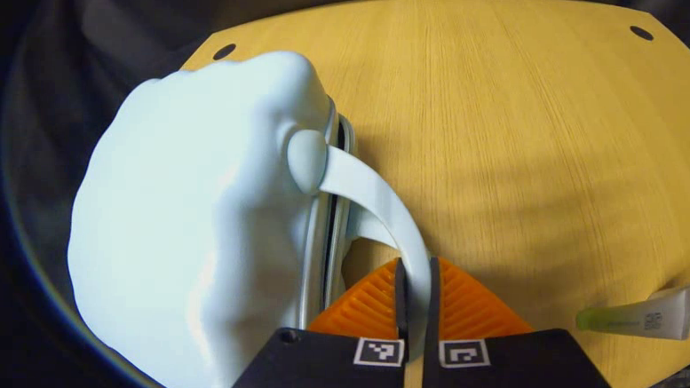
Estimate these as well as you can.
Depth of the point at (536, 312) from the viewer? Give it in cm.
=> 16
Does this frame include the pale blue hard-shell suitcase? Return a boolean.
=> True
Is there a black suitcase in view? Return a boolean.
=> False
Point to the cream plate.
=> Not in the image
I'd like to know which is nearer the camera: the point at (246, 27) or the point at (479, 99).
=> point at (479, 99)
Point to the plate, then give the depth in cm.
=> Can't see any plate
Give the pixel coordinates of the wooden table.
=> (549, 144)
